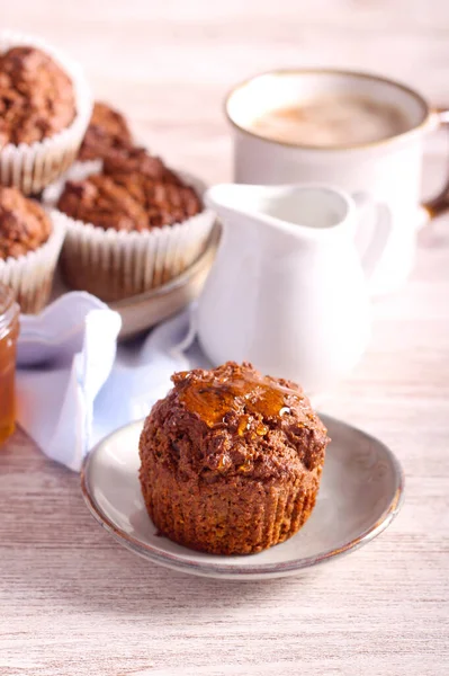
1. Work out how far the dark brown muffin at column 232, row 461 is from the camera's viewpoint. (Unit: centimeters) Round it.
60 centimeters.
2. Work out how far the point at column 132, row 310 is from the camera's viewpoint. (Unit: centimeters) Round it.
75 centimeters.
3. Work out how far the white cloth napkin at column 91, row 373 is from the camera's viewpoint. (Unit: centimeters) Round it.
69 centimeters.
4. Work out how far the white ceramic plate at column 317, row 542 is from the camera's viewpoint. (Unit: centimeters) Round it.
63 centimeters.
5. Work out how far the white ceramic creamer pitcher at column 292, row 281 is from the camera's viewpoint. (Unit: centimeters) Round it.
71 centimeters.
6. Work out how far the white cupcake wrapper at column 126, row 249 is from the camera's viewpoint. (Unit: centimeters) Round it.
77 centimeters.
